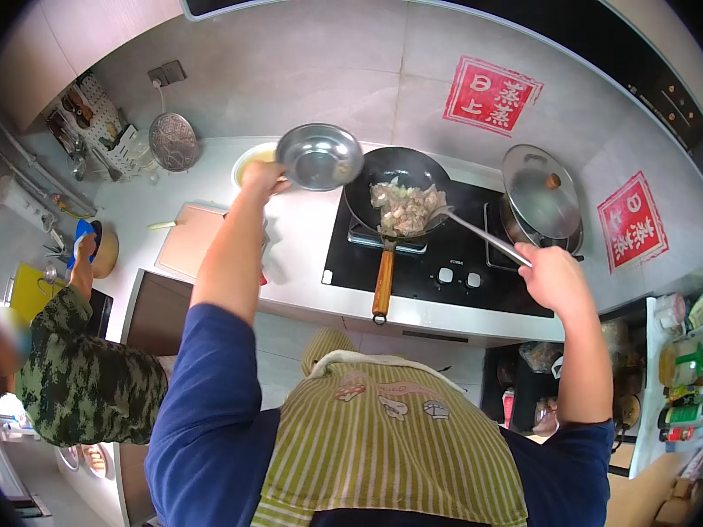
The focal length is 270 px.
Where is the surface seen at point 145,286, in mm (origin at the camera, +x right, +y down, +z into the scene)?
(-796, 83, 816)

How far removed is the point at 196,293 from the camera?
31.8 cm

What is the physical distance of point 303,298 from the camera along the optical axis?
73.7 cm

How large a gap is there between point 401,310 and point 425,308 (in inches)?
4.48

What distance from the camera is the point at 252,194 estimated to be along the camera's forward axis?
0.402 meters

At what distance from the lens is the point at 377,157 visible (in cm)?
70.8

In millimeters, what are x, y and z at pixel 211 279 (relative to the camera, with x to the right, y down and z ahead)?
(-189, 20, 328)

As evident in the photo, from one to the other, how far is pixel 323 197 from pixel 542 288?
699 mm

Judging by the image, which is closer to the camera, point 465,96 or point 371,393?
point 371,393

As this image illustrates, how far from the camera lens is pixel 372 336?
4.748 feet

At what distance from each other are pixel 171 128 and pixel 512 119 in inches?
47.46

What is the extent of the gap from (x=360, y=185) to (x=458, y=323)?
733 millimetres

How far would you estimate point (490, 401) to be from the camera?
117.5 cm

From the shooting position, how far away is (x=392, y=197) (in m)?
0.737

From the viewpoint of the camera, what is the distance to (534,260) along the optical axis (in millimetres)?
322

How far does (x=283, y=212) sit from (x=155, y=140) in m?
0.683

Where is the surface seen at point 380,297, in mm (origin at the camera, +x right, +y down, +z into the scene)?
(60, 69, 544)

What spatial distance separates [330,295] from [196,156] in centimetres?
78.6

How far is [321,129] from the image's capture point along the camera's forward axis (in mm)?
574
